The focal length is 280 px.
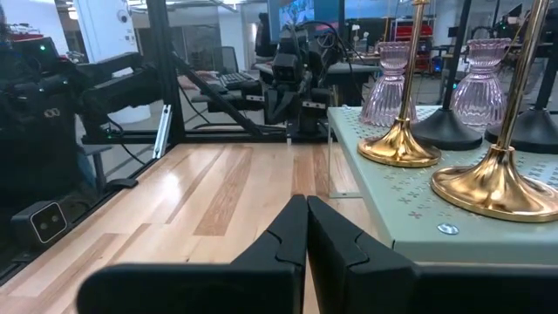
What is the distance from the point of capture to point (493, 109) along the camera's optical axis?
1.040ft

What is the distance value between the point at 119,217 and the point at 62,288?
141 millimetres

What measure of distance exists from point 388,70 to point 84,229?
47.5 centimetres

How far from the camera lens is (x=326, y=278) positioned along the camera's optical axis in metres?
0.074

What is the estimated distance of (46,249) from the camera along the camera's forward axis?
0.376m

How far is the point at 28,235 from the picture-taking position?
36.0cm

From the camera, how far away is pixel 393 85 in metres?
0.322

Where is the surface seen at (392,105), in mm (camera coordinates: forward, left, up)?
(324, -129, 61)

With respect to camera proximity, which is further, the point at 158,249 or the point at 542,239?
the point at 158,249

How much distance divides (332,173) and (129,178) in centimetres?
41.4

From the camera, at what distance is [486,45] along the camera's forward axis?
312mm

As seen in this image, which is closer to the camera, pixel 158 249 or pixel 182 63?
pixel 158 249

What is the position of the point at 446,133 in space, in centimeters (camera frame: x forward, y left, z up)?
(25.9, -15.3, 2.4)

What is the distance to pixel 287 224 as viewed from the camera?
7.8 cm

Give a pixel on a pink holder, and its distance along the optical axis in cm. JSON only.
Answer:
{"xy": [390, 83], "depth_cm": 32.5}

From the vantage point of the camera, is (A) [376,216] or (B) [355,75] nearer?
(A) [376,216]

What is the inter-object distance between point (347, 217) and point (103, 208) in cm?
40.3

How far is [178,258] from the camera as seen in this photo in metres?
0.356
